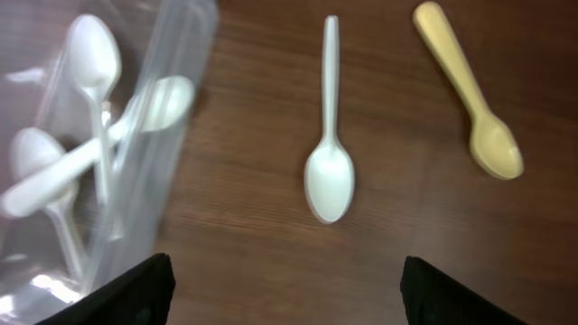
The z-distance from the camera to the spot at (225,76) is 9.3 in.
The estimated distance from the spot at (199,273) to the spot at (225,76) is 6.3 in.
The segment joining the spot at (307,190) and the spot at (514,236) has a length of 7.2 in.
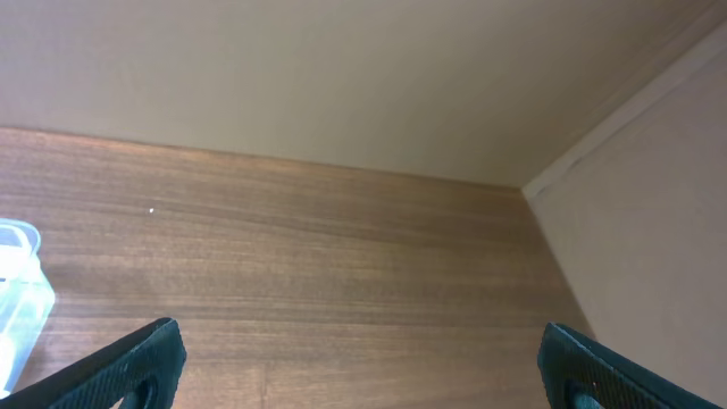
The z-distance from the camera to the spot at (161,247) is 16.0 in.
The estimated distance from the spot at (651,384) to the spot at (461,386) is 16.4 in.
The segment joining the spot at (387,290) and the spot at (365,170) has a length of 8.0 in.
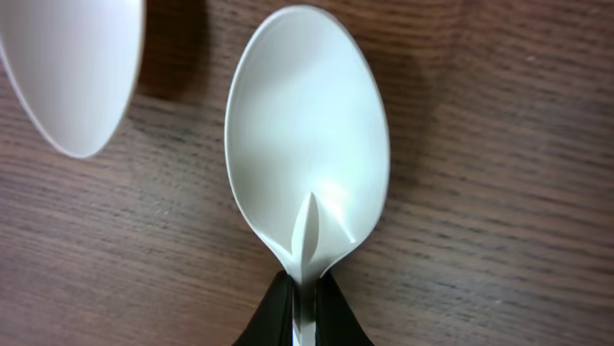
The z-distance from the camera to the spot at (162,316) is 4.4 in.
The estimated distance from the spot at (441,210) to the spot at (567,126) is 1.3 in.
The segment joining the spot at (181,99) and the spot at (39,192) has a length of 2.4 in.
